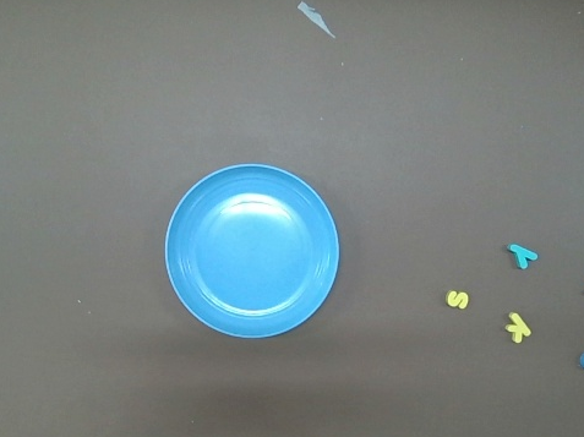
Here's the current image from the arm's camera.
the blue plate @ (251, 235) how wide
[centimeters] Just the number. 19.6
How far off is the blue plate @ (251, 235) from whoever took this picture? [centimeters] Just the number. 55.4
